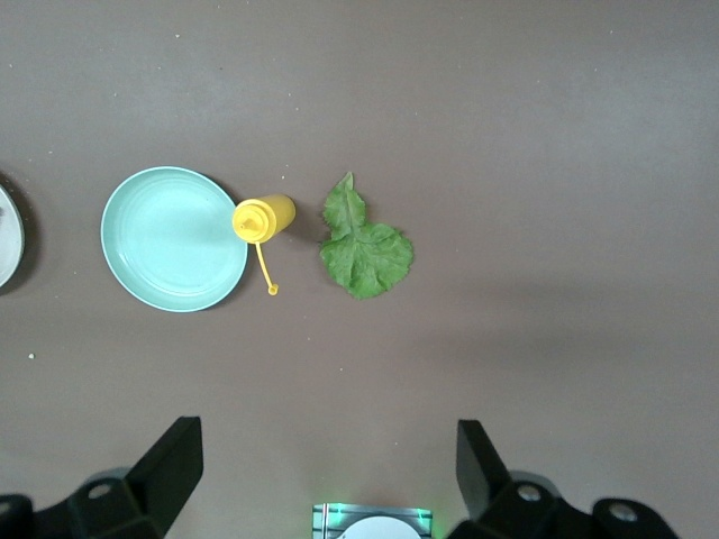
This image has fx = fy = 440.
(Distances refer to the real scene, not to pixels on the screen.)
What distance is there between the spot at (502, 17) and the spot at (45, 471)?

0.955 m.

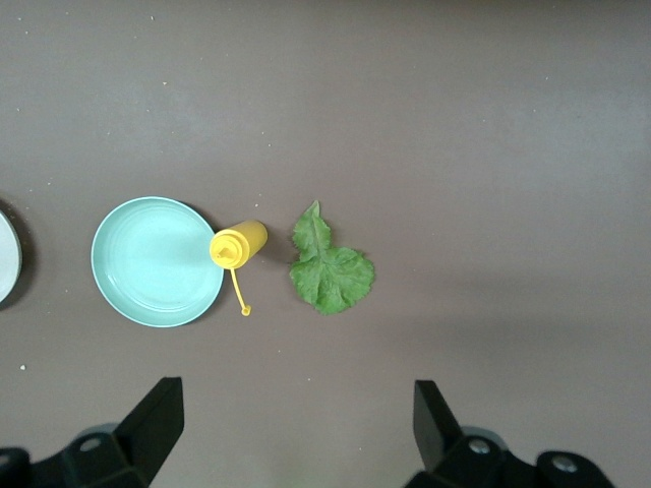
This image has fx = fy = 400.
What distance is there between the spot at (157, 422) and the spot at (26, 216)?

0.629 m.

